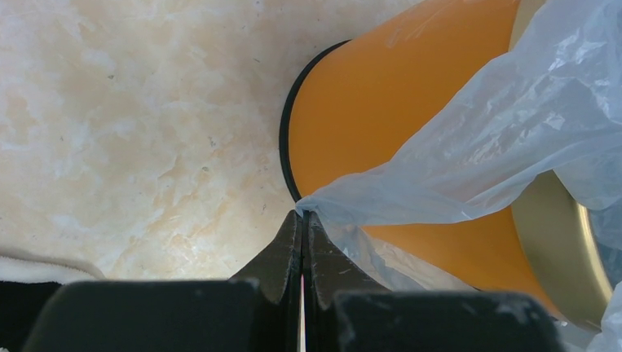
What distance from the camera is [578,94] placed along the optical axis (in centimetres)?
14.0

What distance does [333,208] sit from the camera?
0.503 ft

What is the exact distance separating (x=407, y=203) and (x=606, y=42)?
3.93 inches

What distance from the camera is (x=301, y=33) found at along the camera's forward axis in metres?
0.361

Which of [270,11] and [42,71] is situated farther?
[270,11]

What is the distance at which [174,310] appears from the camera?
3.3cm

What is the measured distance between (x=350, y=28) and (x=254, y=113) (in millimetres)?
146

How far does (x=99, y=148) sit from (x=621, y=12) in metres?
0.335

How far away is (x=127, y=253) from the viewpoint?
0.299m

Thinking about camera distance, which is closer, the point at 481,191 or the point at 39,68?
the point at 481,191

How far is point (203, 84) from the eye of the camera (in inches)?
12.63

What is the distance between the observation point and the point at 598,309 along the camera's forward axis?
0.483ft

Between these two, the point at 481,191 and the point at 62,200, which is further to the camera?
the point at 62,200

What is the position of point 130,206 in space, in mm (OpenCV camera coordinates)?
(-156, 26, 298)

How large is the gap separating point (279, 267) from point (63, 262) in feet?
0.895

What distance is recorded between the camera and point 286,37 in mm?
354

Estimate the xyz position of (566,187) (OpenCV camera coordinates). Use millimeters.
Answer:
(104, 4, 144)

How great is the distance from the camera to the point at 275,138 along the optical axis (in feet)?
1.157

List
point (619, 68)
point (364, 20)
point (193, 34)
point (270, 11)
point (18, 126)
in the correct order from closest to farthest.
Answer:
1. point (619, 68)
2. point (18, 126)
3. point (193, 34)
4. point (270, 11)
5. point (364, 20)

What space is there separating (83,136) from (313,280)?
0.278 meters

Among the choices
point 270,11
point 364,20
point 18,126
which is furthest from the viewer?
point 364,20

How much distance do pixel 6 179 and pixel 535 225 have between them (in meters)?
0.347

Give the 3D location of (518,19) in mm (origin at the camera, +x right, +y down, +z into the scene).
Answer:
(93, -70, 159)
